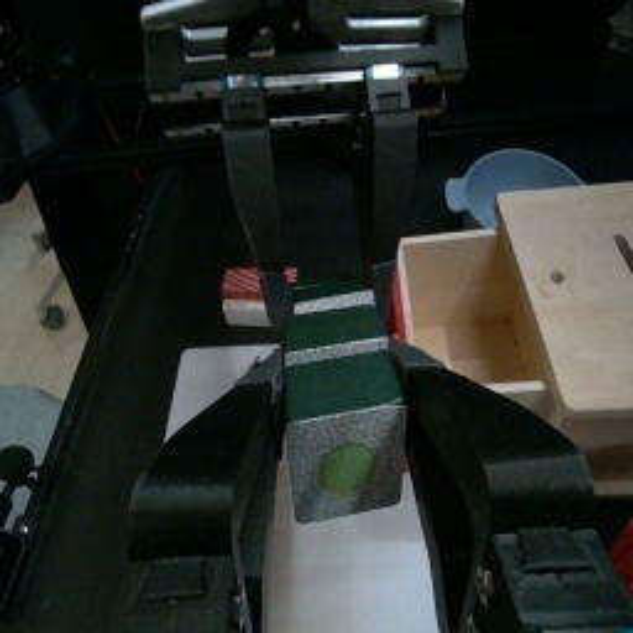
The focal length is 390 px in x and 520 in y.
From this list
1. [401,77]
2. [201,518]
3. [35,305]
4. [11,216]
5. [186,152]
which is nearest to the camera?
[201,518]

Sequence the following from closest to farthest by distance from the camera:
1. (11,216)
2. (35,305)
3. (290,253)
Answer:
(290,253) → (35,305) → (11,216)

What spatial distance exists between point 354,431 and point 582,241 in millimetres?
257

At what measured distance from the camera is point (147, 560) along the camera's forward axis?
70mm

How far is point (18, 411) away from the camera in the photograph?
1.740ft

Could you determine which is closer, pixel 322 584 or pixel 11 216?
pixel 322 584

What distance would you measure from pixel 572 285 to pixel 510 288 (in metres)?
0.078

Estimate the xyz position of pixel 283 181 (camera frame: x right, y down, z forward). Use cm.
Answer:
(-4.9, -13.6, 53.2)

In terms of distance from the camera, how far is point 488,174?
43.8 centimetres

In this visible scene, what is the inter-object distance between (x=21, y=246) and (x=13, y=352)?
438 millimetres

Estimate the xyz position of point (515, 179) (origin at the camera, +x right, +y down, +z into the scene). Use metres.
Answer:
(0.222, -0.115, 0.436)

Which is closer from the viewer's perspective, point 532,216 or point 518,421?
point 518,421

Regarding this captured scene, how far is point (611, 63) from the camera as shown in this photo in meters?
0.635

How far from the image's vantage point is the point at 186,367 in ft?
1.305

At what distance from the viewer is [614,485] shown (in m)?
0.291

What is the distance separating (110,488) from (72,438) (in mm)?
61

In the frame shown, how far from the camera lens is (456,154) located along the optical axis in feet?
1.715

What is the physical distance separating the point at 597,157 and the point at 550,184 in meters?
0.130

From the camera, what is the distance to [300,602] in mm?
281

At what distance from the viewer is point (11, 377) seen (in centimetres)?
115.4

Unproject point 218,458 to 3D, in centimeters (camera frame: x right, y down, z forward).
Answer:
(-2.1, 2.3, 8.1)

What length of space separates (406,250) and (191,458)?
26.8 centimetres

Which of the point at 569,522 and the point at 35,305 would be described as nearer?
the point at 569,522
